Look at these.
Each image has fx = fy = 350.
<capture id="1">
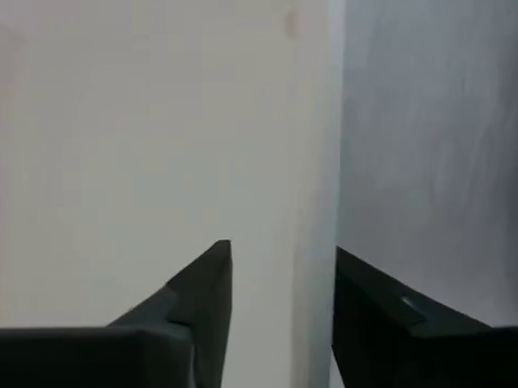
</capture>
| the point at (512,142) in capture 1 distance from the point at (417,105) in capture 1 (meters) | 0.064 |
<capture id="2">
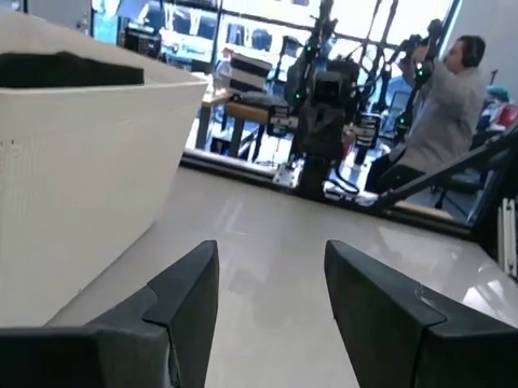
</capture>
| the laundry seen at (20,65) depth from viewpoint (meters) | 0.373 |
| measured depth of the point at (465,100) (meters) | 2.053 |
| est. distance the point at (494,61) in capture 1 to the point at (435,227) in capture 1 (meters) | 0.120 |
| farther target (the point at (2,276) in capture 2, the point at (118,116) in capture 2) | point at (118,116) in capture 2 |
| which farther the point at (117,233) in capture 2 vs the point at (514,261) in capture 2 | point at (514,261) in capture 2 |
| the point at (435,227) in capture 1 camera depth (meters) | 0.244 |
